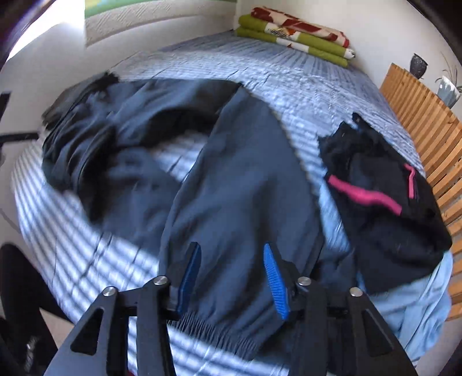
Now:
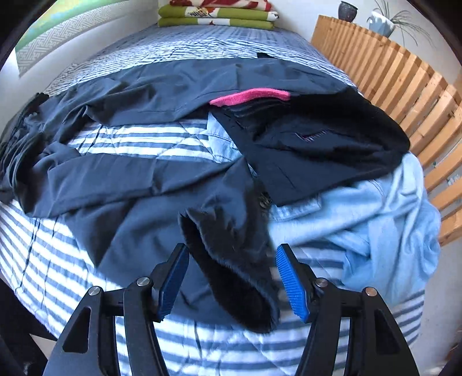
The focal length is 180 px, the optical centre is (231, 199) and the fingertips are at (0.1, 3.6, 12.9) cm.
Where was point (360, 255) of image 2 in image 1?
[393, 328]
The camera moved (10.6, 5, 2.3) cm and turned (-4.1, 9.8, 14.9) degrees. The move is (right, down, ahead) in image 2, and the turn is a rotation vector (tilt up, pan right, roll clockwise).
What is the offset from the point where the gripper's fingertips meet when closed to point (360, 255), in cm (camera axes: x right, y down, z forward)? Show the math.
Match in image 1: (393, 328)
Lens distortion: too large to triangulate
Depth ≈ 14.5 cm
Right of the camera ≈ 13.4 cm
Down from the camera ≈ 5.9 cm
Offset = (right, down, depth) − fingertips = (13.4, 5.9, 14.5) − (0.1, 3.6, 12.9) = (13.3, 2.3, 1.6) cm
Between the fingers? no
